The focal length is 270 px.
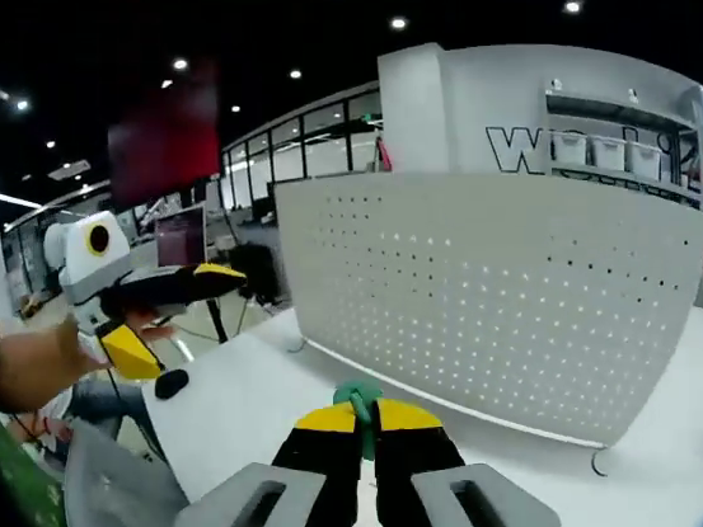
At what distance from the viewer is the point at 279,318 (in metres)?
0.763

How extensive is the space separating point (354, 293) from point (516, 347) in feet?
0.918

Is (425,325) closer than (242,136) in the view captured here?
Yes

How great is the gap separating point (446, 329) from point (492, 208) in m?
0.183

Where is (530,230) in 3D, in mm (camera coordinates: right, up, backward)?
(195, 39, -246)

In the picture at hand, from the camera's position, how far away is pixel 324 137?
4.100 meters

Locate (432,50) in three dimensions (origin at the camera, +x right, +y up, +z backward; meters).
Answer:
(0.762, 2.153, -1.961)

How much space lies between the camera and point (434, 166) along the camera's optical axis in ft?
7.908

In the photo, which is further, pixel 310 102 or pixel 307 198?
pixel 310 102

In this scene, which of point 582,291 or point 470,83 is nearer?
point 582,291

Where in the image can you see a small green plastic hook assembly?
(361, 403)

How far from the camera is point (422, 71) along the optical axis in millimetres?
2120

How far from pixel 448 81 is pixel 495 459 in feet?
9.687

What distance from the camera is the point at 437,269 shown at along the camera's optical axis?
1.126 ft

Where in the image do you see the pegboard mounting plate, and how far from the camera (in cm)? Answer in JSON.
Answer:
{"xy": [516, 305], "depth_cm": 28.0}

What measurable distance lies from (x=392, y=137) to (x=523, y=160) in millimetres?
1356

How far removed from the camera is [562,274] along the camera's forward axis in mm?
230

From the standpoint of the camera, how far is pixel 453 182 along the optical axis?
0.293 meters

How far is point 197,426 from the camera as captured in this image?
1.224 feet
